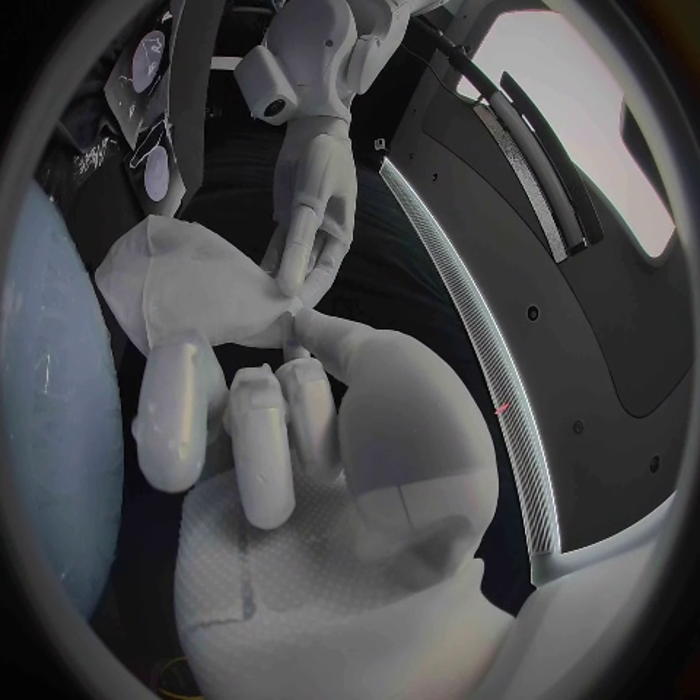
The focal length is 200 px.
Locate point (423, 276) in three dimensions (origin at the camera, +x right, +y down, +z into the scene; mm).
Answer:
(570, -423, 1311)

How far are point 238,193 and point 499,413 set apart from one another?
195.8cm

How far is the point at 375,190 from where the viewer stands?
66.91 inches

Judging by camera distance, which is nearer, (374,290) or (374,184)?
(374,290)

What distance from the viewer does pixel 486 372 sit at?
114.3cm

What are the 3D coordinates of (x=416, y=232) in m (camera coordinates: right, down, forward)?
(0.664, -0.867, 1.624)

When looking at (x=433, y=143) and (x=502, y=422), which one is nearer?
(x=502, y=422)

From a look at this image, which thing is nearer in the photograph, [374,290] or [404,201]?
[374,290]

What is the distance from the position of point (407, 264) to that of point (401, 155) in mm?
1487

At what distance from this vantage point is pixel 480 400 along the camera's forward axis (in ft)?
3.488

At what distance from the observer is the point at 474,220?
1.200m

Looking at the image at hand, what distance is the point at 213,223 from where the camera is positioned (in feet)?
2.391

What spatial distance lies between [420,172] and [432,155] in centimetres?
19.6

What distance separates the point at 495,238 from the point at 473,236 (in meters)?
0.183

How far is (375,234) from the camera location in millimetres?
1267

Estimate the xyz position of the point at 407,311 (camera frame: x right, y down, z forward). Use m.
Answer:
(0.352, -0.171, 1.053)

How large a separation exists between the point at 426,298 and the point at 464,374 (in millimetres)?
459

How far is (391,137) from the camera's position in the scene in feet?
6.311

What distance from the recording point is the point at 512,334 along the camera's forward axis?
100.9cm

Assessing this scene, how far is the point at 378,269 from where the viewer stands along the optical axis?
109.6 cm

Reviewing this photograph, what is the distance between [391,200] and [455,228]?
72.3 centimetres
